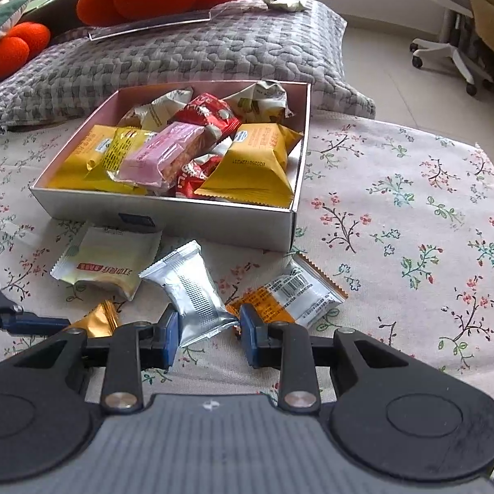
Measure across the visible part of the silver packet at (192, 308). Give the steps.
Actual size ~ 4.4 cm
Opposite edges: (166, 255), (208, 338)
Size in pixels = sqrt((208 - 166)**2 + (338 - 255)**2) = 93 px
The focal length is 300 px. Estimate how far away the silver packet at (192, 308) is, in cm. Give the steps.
Distance from the camera = focal length * actual size / size in pixels = 300 * 4.4 / 93 = 14.2 cm
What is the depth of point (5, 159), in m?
0.398
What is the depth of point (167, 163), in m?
0.223
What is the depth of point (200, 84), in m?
0.331
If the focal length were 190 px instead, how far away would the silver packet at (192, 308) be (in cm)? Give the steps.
Distance from the camera = focal length * actual size / size in pixels = 190 * 4.4 / 93 = 9.0 cm
